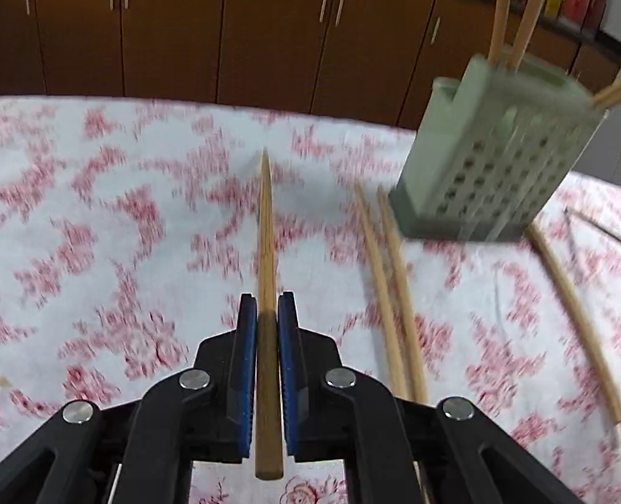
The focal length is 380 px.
Prompt: Who is nearer to the camera, pixel column 331, row 477 or the pale green perforated holder at column 484, row 167?
A) pixel column 331, row 477
B) the pale green perforated holder at column 484, row 167
Response: A)

Prompt: Distance of pixel column 81, row 148 from the lens?
A) 56 cm
B) 27 cm
C) 19 cm
D) 39 cm
Response: B)

Prompt: I'd like the distance from the camera to pixel column 512, row 256.
A) 29 cm
B) 62 cm
Response: A)

Prompt: How far apart are pixel column 523, row 201 and pixel column 512, row 256 in real space, point to point?
A) 5 cm
B) 3 cm
Response: A)

Prompt: How far from the camera would you say pixel column 164, row 249 is?
A) 22 cm
B) 43 cm
Response: A)

Prompt: Depth reading at pixel column 366, row 121?
A) 150 cm
B) 72 cm
Response: A)

Prompt: I want to know how far pixel column 416, row 211 is from the camera.
A) 27 cm
B) 13 cm
Response: A)

Prompt: Guess how far pixel column 523, row 201 is from the lens.
A) 27 cm
B) 13 cm
Response: A)

